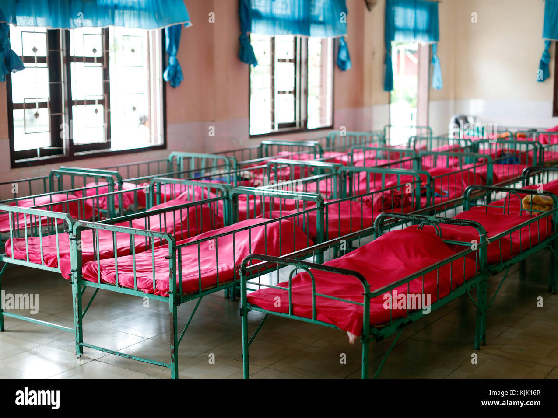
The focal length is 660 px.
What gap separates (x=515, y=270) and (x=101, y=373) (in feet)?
12.6

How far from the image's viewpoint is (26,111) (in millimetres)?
6441

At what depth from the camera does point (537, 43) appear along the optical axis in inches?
487

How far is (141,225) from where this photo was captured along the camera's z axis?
5.15 meters

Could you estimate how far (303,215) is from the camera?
5.01 metres

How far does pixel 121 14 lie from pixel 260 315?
373cm

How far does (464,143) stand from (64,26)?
763cm

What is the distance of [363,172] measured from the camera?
686cm

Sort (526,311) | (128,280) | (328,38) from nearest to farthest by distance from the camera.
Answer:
(128,280), (526,311), (328,38)

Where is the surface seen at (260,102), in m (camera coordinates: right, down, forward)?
(-0.27, -1.52, 9.30)

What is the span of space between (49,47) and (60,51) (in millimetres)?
116

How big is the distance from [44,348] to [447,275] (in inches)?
102

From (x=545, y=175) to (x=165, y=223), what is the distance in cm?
849

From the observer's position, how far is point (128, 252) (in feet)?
15.1

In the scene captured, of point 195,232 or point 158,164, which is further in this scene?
point 158,164

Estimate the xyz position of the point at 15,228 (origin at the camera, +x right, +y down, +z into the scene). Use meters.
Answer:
(-2.06, 0.15, 5.11)

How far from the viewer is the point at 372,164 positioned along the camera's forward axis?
26.0 ft

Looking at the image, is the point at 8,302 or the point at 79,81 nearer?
the point at 8,302

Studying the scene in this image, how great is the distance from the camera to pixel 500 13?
500 inches

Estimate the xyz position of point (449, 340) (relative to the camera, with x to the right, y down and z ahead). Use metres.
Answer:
(1.13, 0.88, 4.36)

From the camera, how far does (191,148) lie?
27.1 feet

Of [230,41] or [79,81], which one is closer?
[79,81]

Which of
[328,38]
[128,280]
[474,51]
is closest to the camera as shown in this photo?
[128,280]
